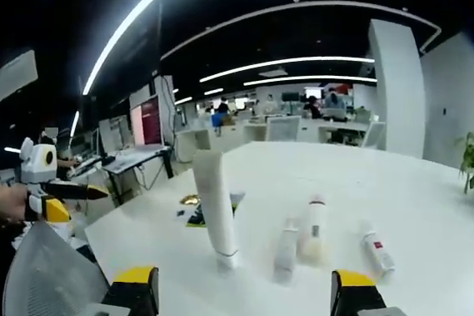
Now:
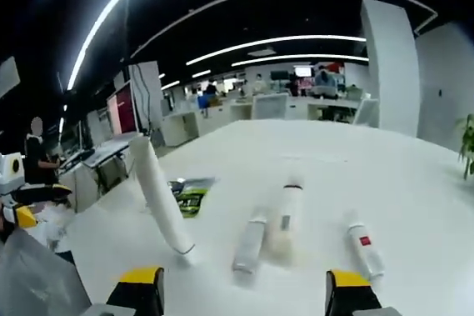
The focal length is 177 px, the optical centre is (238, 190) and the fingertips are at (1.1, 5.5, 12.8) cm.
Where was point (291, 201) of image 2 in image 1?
[318, 214]
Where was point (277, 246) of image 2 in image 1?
[310, 250]
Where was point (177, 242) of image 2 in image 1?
[224, 245]
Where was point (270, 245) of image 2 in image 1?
[304, 249]
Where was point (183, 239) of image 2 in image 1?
[230, 243]
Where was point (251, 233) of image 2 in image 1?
[287, 240]
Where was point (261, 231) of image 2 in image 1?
[296, 238]
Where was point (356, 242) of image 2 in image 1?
[371, 246]
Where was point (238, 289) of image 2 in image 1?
[278, 287]
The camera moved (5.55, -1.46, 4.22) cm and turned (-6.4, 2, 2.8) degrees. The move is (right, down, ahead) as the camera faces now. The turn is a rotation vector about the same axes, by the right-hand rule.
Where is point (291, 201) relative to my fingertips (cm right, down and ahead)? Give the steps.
Match in image 1: (318, 214)
Lens distortion: too large to triangulate
Depth by eye ≈ 26.6 cm
Right of the camera ≈ 8.2 cm
Down from the camera ≈ 1.8 cm
From the fingertips = (right, down, depth) - fingertips = (8.2, 1.8, 26.6) - (1.1, 5.5, 12.8) = (7.1, -3.7, 13.8) cm
Between the fingers? no
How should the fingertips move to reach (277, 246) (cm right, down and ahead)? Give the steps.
Match in image 1: (310, 250)
Lens distortion: too large to triangulate
Depth by eye ≈ 21.9 cm
Right of the camera ≈ 5.1 cm
Down from the camera ≈ 7.3 cm
From the fingertips = (right, down, depth) - fingertips = (5.1, 7.3, 21.9) - (1.1, 5.5, 12.8) = (4.0, 1.8, 9.1) cm
Between the fingers? no
